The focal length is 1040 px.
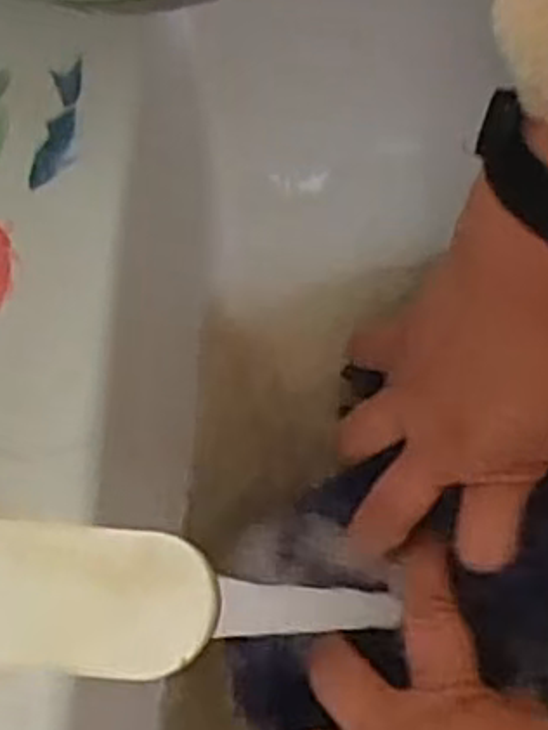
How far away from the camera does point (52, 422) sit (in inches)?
13.88

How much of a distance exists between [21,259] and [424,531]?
178 mm

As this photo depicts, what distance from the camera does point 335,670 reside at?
1.281 feet

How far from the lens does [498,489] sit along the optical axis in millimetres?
384

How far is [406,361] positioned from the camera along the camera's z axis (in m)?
0.389

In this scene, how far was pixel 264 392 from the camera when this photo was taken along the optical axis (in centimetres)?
45.2

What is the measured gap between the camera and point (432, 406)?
38.6cm

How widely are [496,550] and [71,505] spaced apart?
0.500ft

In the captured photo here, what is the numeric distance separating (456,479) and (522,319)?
3.11 inches

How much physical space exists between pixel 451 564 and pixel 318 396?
0.099m

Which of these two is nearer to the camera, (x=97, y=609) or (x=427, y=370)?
(x=97, y=609)

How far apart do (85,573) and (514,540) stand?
0.689ft

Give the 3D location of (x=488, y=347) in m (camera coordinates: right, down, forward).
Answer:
(0.074, -0.006, 0.354)

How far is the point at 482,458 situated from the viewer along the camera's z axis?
381 mm

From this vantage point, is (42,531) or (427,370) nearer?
(42,531)

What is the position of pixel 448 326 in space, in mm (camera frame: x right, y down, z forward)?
(62, -14, 363)

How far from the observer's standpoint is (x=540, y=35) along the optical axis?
26.2cm

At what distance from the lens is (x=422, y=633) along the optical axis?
38.0 cm

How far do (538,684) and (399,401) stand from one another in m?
0.112

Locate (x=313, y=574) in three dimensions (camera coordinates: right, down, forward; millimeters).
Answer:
(16, 79, 409)
